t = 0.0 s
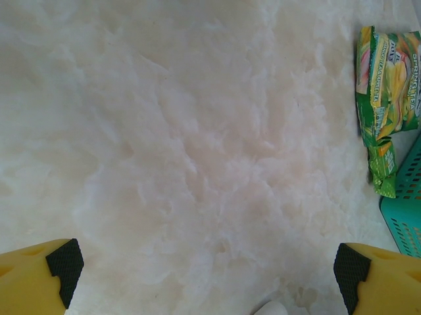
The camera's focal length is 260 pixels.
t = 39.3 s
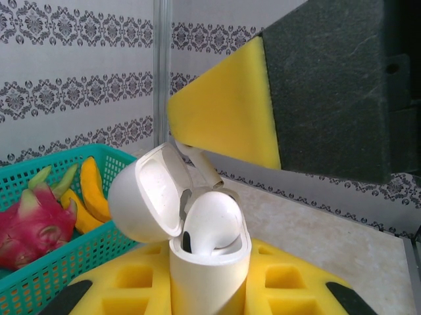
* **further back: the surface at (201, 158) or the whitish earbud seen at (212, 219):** The surface at (201, 158).
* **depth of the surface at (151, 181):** 6.8 cm.
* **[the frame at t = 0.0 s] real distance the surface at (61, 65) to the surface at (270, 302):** 28.1 cm.
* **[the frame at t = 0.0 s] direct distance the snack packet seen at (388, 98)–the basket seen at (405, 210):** 14.5 cm.
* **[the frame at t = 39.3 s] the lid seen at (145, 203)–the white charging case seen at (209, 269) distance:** 2.0 cm.
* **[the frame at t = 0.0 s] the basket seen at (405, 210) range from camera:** 32.9 cm.
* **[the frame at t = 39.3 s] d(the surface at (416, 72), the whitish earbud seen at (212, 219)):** 6.5 cm.
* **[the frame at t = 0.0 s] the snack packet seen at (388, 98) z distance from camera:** 30.7 cm.
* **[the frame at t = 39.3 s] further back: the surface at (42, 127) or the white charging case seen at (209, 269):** The surface at (42, 127).
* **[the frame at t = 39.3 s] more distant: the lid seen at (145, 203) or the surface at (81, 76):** The surface at (81, 76).
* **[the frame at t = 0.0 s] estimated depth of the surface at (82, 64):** 16.9 cm.
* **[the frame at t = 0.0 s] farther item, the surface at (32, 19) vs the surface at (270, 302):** The surface at (270, 302).
